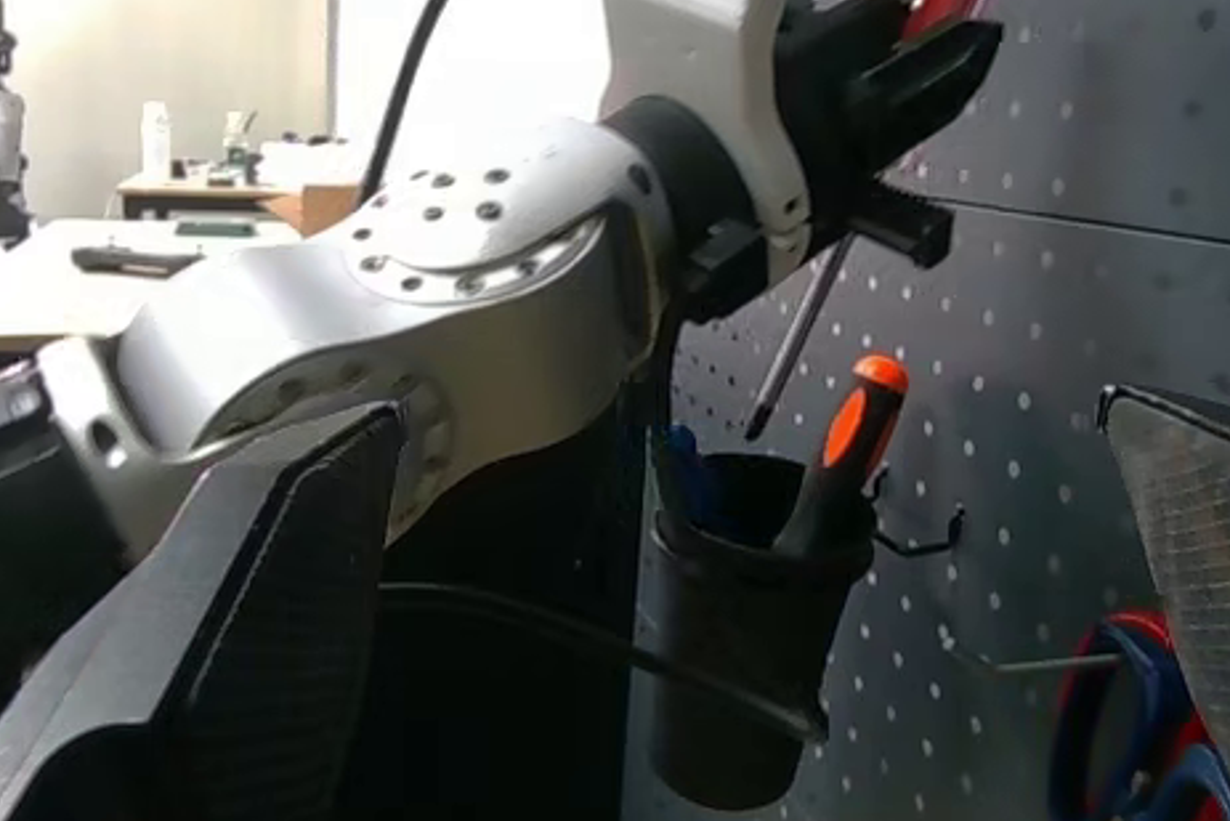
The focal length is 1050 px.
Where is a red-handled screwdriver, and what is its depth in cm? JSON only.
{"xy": [862, 431], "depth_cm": 38.2}
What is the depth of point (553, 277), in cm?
19.7
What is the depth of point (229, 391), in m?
0.176
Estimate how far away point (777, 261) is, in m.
0.244
